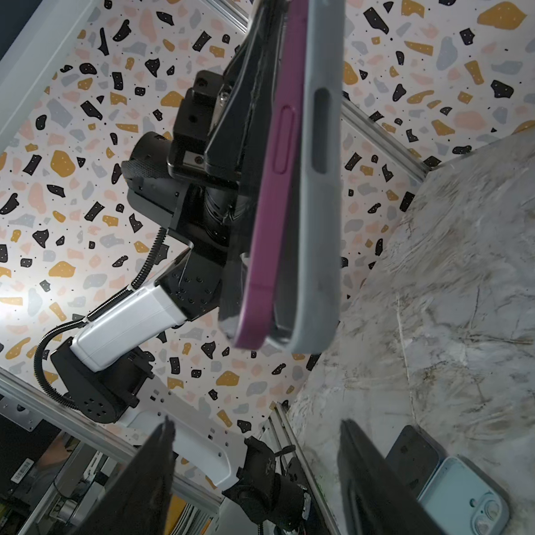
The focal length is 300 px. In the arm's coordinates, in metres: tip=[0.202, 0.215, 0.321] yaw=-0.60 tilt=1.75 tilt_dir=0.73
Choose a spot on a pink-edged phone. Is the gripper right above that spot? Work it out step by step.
Pink-edged phone: pixel (284, 129)
Where the gripper would land: right of the picture
Offset right in the picture ≈ 0.072 m (as if seen from straight overhead; perspective puts the point's pixel left of the landing spot)
Offset up in the picture ≈ -0.001 m
Picture right, in the arm's axes = (cos(yaw), sin(yaw)) = (cos(-0.60), sin(-0.60)) = (0.825, -0.565)
Picture up, in the arm's axes = (-sin(yaw), cos(yaw)) = (0.565, 0.825)
Move = offset right × picture right + offset up × picture up = 0.072 × (0.825, -0.565) + (-0.001) × (0.565, 0.825) = (0.059, -0.042) m
Target = tip + move = (0.202, 0.215) + (0.059, -0.042) = (0.261, 0.173) m
Length of the move = √(0.059² + (-0.042)²) = 0.072 m
Lined up (within 0.02 m)? 0.072 ≥ 0.02, so no
